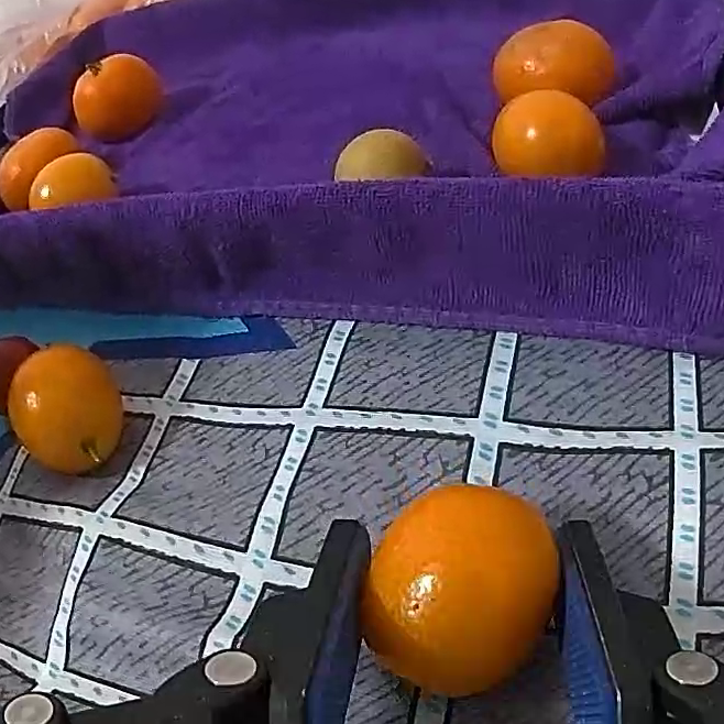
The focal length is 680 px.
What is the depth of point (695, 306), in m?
0.147
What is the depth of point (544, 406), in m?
0.148
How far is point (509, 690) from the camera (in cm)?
10.7
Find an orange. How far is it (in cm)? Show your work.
Location: (461, 589)
Endpoints: (364, 580), (555, 602)
Size in the image = √((555 - 364)² + (602 - 580)²) = 192 px
Physical size ≈ 3.0 cm
Depth = focal length · physical size / size in the image = 680 · 3.0 / 192 = 10.6 cm
